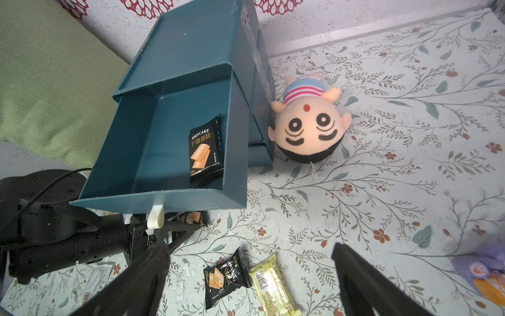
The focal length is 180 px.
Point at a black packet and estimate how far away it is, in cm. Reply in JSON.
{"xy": [234, 270], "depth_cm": 28.8}
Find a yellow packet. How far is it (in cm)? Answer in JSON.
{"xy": [276, 301], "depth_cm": 25.7}
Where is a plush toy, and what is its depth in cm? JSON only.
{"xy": [311, 126], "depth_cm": 28.0}
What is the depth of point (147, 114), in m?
0.296
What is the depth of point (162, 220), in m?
0.194
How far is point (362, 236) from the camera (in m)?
0.267
